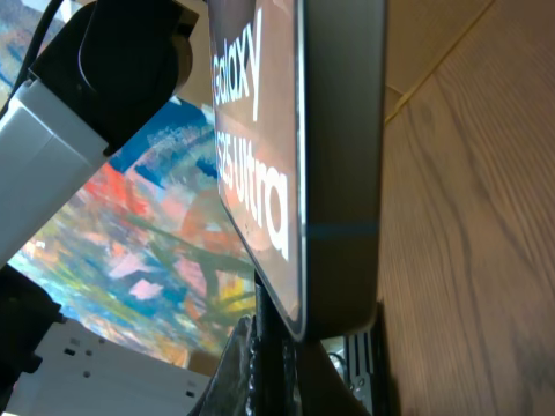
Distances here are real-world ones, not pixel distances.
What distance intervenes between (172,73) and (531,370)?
0.344 m

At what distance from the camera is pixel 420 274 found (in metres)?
0.473

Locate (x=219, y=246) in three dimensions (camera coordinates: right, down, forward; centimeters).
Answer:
(-17.1, 11.3, 109.3)

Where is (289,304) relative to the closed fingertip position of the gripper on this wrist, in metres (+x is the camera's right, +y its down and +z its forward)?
(0.006, -0.023, -0.051)

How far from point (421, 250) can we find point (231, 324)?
3.450 ft

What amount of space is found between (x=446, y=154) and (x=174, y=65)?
438 mm

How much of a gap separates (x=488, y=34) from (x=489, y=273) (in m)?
0.366

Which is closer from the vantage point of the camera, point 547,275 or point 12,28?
point 547,275

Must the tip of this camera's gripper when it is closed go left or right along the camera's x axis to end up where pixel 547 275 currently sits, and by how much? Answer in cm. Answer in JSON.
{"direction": "right", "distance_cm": 23.2}

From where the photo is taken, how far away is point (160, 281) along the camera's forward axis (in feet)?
4.131

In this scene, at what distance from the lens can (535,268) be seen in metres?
0.337

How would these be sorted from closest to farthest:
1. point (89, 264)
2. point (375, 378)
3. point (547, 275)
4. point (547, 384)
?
point (547, 384) → point (547, 275) → point (375, 378) → point (89, 264)

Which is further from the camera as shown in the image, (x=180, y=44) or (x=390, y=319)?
(x=390, y=319)

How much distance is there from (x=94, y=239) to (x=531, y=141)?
1128 millimetres

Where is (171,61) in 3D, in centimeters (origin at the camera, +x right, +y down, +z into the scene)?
(-5.4, -7.5, 18.9)

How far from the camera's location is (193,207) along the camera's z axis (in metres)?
0.990

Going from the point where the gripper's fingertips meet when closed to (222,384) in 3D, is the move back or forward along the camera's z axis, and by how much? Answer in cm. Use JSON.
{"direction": "back", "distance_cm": 3.0}

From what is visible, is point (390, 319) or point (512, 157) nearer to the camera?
point (512, 157)

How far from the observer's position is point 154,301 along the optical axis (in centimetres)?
134.9

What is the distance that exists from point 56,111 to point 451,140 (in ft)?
1.613

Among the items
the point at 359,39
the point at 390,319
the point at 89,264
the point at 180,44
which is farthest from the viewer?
the point at 89,264

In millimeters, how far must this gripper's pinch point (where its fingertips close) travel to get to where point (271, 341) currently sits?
16

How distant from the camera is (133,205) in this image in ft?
3.312

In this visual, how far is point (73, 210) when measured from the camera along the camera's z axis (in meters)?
1.055

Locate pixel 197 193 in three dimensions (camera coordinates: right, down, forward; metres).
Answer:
(-0.205, -0.037, 0.950)

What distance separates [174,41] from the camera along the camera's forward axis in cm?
19.1

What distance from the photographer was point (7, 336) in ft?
0.893
